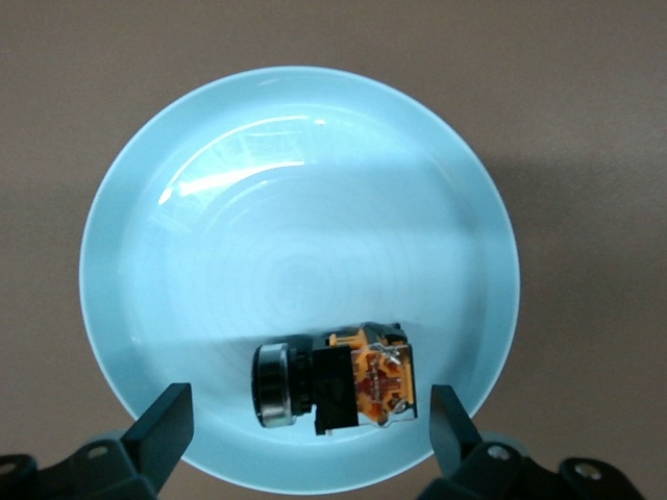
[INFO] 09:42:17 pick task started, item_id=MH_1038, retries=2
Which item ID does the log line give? The log line gives the item ID as MH_1038.
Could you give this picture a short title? Switch-like part on a blue plate
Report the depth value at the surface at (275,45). approx. 172 mm
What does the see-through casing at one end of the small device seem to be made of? Clear plastic
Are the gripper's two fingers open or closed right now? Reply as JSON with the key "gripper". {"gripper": "open"}
